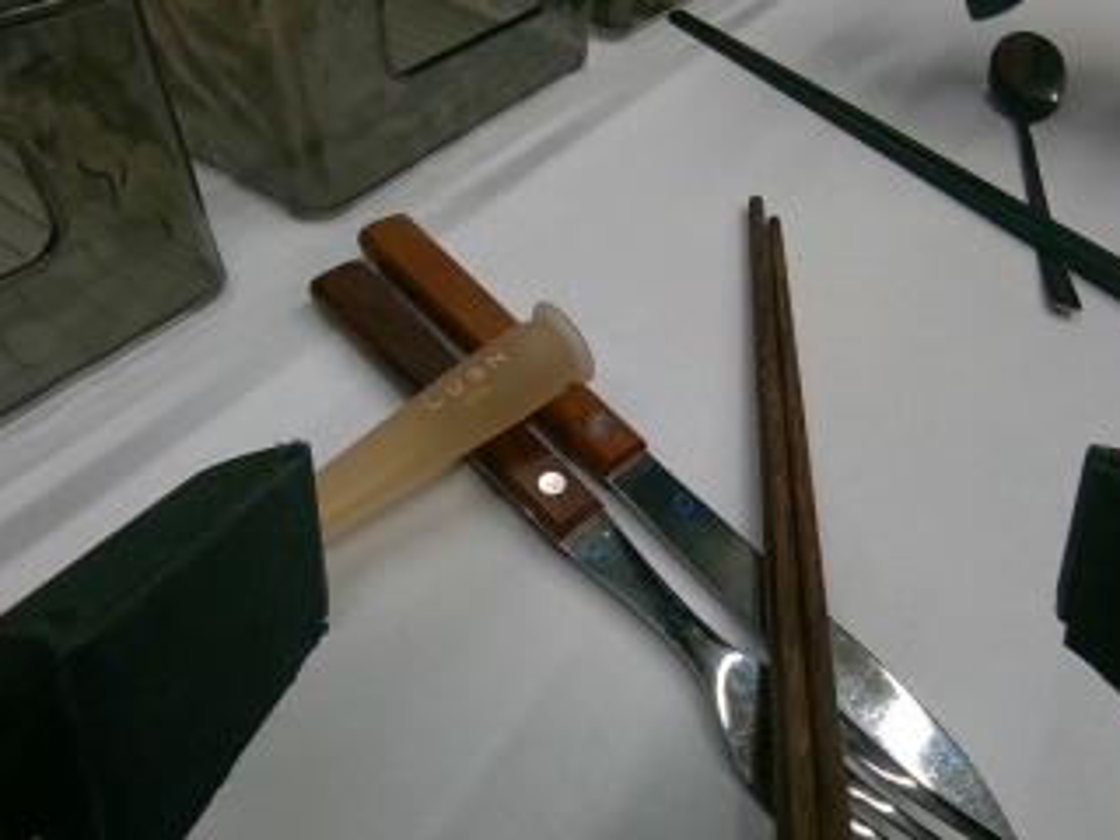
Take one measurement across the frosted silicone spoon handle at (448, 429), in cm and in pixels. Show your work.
Physical size ≈ 1.5 cm
Edge pixels: (424, 390), (463, 452)
Size in pixels = √((463 − 424)² + (452 − 390)²) = 73 px
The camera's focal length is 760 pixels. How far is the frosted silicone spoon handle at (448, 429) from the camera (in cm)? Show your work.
Depth = focal length × physical size / size in pixels = 760 × 1.5 / 73 = 15.6 cm
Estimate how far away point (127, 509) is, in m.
0.155
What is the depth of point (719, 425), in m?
0.191
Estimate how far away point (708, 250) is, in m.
0.237
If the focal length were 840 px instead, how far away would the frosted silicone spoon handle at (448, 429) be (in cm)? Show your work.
Depth = focal length × physical size / size in pixels = 840 × 1.5 / 73 = 17.3 cm
